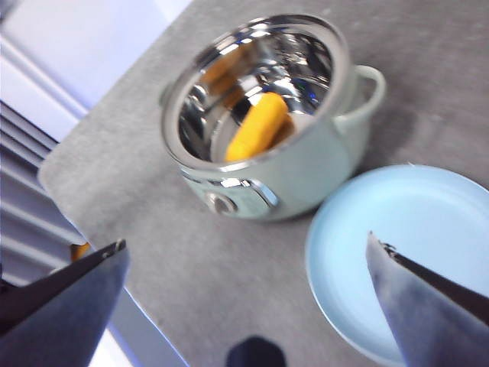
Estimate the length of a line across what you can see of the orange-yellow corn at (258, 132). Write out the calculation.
Real span ≈ 4.6 cm
Endpoints: (243, 121), (272, 142)
Span in the image = √((272 − 243)² + (142 − 121)²) = 36 px
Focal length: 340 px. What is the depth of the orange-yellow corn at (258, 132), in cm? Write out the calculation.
Depth = focal length × real span ÷ span in the image = 340 × 4.6 ÷ 36 = 43.4 cm
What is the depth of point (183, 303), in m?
0.442
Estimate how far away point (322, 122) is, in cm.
33.2
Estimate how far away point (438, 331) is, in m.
0.091
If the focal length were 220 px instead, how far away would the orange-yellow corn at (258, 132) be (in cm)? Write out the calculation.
Depth = focal length × real span ÷ span in the image = 220 × 4.6 ÷ 36 = 28.1 cm
